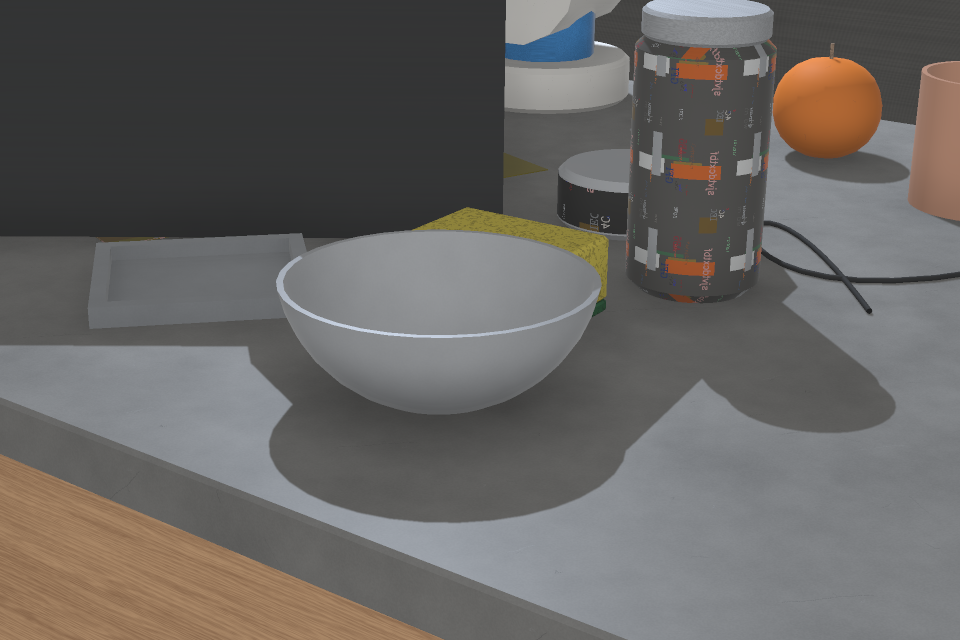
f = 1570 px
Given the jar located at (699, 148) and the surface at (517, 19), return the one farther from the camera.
the surface at (517, 19)
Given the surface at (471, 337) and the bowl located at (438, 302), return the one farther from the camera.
the bowl located at (438, 302)
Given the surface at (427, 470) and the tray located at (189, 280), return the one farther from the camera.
the tray located at (189, 280)
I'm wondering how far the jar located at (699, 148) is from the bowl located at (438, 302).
around 0.153 m
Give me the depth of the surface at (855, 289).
around 0.832 m
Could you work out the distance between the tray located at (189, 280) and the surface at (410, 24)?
around 0.187 m
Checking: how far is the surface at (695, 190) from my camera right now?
around 0.792 m
